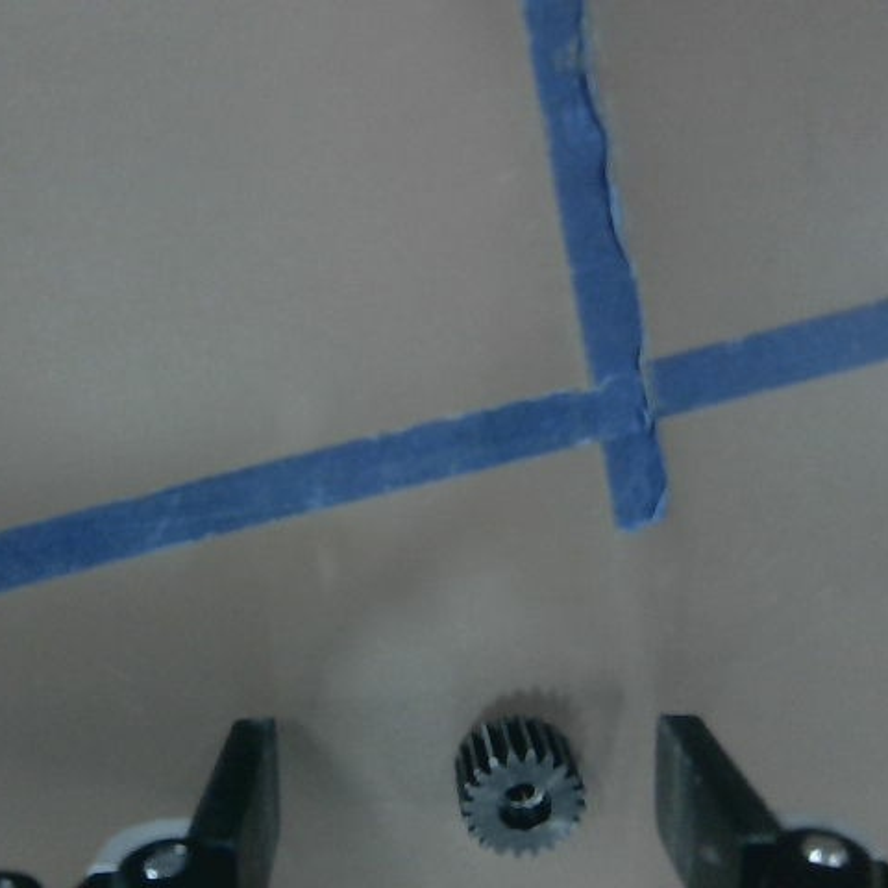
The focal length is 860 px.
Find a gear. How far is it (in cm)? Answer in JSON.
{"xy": [522, 790], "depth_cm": 15.3}
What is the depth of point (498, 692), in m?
0.15
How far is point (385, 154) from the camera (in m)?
0.13
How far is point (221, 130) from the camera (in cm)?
12.6
